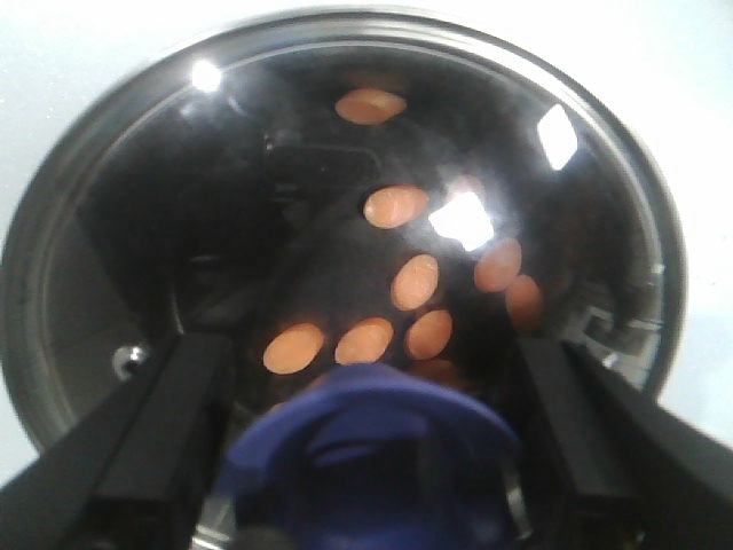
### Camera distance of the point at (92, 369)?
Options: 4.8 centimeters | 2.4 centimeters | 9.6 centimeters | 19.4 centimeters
19.4 centimeters

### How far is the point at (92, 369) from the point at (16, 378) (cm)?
2.2 centimeters.

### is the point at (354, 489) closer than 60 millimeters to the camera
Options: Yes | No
No

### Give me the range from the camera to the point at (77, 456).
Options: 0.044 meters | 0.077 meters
0.077 meters

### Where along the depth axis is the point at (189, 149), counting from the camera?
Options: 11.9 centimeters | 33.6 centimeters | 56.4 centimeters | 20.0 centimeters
20.0 centimeters

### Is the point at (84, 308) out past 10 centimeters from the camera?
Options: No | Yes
Yes

